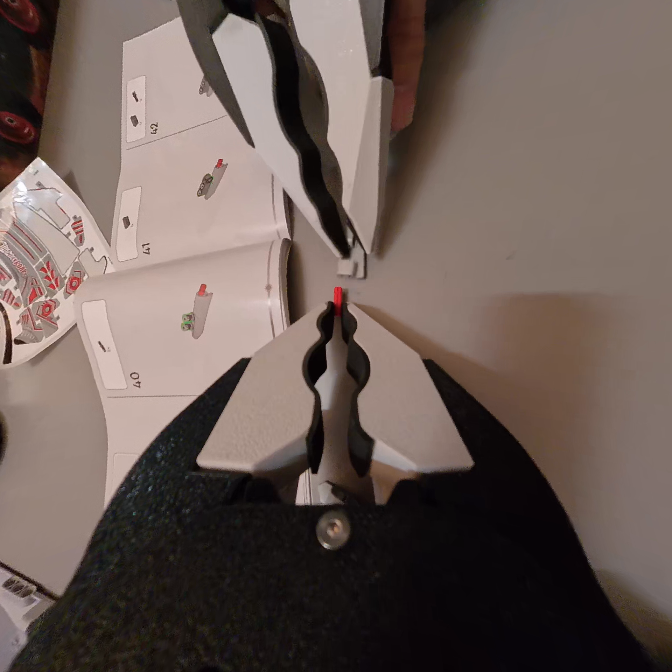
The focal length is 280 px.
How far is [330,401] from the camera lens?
0.149 meters

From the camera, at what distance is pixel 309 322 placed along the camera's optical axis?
116 mm

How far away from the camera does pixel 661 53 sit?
0.430 feet

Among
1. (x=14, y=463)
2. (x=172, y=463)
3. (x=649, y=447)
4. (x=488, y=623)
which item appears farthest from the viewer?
(x=14, y=463)

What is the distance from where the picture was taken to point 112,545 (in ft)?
0.168

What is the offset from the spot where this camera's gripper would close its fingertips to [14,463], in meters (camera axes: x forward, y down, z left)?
(0.044, 0.103, 0.224)

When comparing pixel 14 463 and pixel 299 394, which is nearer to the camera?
pixel 299 394

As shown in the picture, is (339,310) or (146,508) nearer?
(146,508)

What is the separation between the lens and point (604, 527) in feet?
0.378

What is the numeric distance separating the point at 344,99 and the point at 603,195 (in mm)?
125

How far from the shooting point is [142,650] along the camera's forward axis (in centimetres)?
3.8

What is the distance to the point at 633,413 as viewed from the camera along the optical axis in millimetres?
118

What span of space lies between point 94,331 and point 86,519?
118 mm

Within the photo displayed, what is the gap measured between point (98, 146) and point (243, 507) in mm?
293

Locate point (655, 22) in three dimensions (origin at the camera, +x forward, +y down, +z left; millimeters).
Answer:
(133, -148, -151)

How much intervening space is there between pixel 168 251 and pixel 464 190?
0.594 ft

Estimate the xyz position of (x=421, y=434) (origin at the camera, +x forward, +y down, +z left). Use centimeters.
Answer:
(7.1, 2.5, -2.2)

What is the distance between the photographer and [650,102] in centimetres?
13.0

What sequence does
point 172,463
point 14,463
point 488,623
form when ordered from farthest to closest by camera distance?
point 14,463 → point 172,463 → point 488,623

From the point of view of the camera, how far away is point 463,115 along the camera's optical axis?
0.495ft

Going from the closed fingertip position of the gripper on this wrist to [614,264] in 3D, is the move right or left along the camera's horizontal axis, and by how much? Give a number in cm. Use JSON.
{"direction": "right", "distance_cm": 12.4}

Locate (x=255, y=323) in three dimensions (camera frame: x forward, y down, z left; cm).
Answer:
(14.9, -0.7, 4.3)

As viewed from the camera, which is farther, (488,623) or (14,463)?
(14,463)

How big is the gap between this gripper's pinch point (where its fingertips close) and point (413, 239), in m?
0.055

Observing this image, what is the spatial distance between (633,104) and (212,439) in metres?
0.224

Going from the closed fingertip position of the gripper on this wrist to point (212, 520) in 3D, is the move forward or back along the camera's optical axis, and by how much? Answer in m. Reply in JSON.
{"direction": "back", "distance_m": 0.102}

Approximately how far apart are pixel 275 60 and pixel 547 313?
6.11 inches
